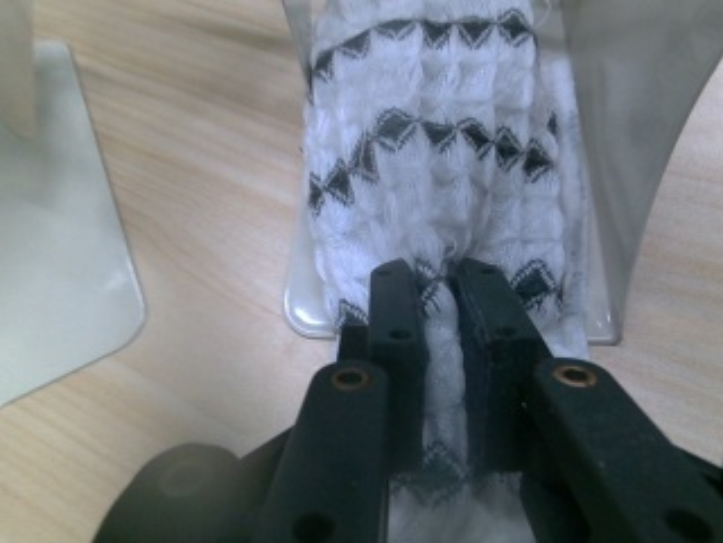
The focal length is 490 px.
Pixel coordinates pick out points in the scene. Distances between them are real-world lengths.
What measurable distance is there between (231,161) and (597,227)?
0.109 metres

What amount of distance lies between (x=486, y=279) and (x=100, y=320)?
106 millimetres

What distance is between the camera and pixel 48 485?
0.119 meters

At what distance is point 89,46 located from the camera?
192 millimetres

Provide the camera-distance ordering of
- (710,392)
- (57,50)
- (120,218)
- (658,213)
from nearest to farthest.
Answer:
(710,392) < (658,213) < (120,218) < (57,50)

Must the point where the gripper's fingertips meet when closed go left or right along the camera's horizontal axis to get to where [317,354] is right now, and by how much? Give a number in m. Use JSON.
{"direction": "left", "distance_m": 0.026}

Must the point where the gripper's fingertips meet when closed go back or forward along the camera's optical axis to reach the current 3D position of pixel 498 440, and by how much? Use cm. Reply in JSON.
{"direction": "back", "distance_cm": 3.4}

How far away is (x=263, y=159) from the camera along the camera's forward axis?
15.7 centimetres

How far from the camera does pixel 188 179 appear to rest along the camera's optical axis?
0.156 meters

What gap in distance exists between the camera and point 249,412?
0.121 meters

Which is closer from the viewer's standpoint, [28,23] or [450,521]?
[450,521]

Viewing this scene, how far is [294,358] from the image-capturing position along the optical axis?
0.413ft

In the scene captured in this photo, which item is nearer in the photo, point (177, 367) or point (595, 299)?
point (595, 299)

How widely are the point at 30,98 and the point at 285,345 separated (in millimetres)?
103

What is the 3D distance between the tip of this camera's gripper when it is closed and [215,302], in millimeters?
60

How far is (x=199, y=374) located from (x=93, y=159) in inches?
3.41

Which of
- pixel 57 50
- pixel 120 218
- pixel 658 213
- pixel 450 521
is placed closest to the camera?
pixel 450 521

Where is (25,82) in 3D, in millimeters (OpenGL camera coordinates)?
(-95, 54, -144)

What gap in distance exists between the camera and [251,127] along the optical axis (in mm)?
163

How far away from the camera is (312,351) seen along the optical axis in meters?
0.125

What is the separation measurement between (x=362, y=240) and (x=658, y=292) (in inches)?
3.08

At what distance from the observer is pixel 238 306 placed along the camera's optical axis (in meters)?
0.135

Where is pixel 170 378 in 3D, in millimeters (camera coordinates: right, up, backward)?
(-48, -27, -128)

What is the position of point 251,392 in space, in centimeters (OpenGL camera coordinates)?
(-2.7, -3.0, -12.4)

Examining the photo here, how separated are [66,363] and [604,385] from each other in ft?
0.426

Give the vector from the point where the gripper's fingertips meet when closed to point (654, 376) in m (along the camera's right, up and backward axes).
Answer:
(0.055, -0.019, -0.001)

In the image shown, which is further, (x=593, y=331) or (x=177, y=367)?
(x=177, y=367)
